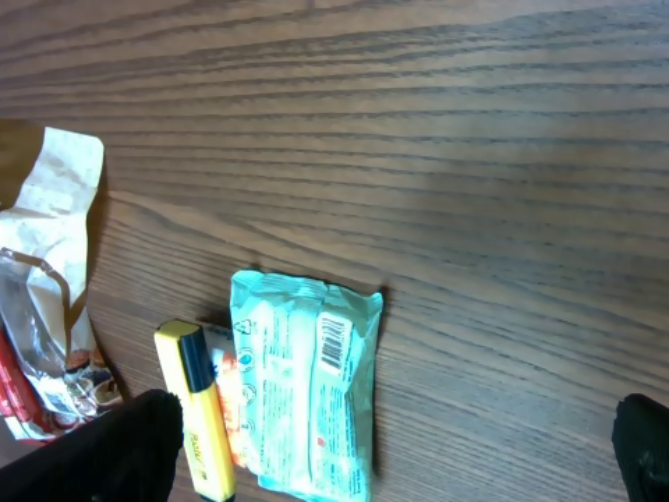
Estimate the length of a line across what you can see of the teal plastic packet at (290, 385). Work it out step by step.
Actual span ≈ 6.7 cm
Edges: (243, 383), (372, 391)
Apparent span = √((372 − 243)² + (391 − 383)²) = 129 px
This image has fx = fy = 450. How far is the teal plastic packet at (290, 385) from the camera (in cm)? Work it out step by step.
Distance = focal length × actual span / apparent span = 450 × 6.7 / 129 = 23.4 cm
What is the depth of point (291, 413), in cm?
23.0
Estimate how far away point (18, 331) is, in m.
0.273
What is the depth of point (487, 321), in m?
0.203
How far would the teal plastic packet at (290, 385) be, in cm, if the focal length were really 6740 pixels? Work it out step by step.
Distance = focal length × actual span / apparent span = 6740 × 6.7 / 129 = 350.1 cm
